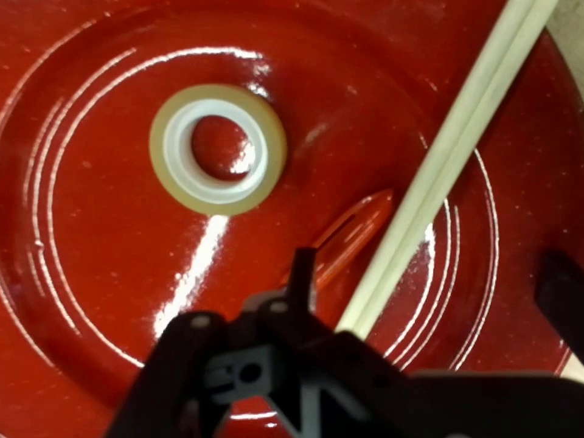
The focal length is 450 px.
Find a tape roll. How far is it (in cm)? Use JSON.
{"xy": [214, 196], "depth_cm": 15.8}
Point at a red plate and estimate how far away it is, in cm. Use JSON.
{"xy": [90, 257], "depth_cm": 17.5}
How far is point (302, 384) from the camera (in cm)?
9.6
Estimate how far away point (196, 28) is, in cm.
14.5
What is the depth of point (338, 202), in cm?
16.5
